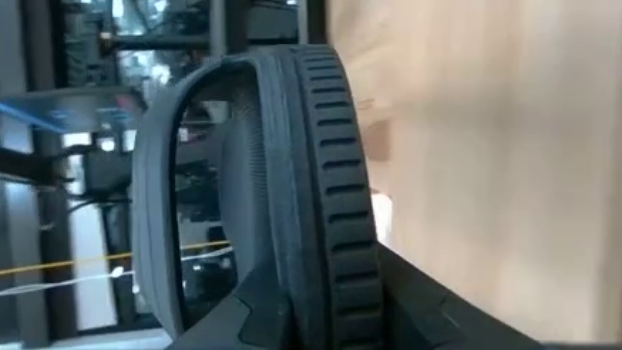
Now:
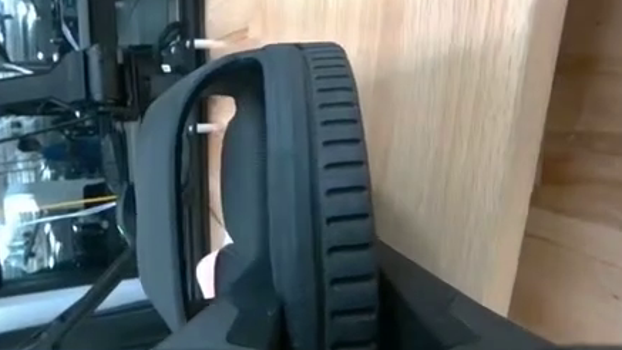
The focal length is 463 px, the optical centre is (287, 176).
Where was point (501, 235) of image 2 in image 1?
[607, 301]
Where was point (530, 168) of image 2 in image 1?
out of view
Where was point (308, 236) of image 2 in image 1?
moved
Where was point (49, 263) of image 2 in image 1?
hidden
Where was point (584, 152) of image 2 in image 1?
out of view
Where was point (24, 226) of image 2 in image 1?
hidden
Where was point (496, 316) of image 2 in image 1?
on the gripper
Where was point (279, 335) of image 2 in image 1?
on the gripper
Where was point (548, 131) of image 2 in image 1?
out of view
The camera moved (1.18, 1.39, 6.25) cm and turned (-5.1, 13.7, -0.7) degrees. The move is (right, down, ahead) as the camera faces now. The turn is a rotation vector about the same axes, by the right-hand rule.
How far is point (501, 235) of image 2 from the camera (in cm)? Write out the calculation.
In image 1: (607, 301)
Lens distortion: small
With the camera's turn undone = (607, 301) rotated by (5.1, -13.7, 0.7) degrees = (459, 248)
Shift in x = 459 - 501 = -42 px
Pixels from centre = 459 - 287 = 172 px
Depth = (focal length × move right - pixels from centre × move ahead) / shift = (463 × 1.18 - 172 × 6.25) / (-42) = (546.34 - 1075) / (-42) = -528.66 / (-42) = 12.6 cm
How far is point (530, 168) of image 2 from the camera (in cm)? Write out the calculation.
In image 1: out of view, so can't triangulate
Depth by eye ≈ 13.0 cm
